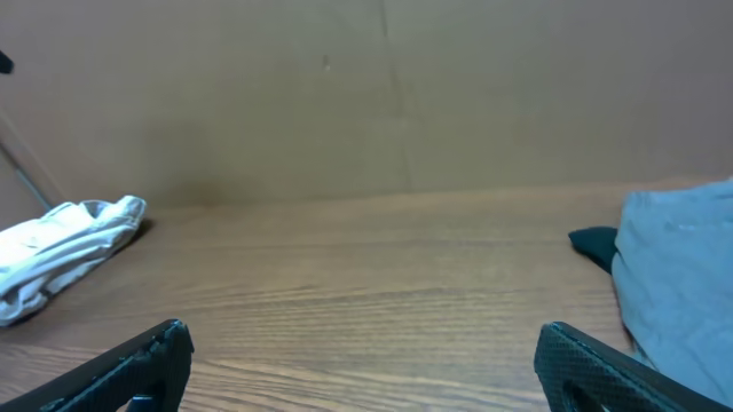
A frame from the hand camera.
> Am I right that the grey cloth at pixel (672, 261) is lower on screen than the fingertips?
No.
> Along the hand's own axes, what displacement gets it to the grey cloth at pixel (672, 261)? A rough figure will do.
Right 28 centimeters, down 12 centimeters, forward 21 centimeters.
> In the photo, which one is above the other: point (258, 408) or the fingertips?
The fingertips.
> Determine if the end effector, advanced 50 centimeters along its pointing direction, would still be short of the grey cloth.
No.
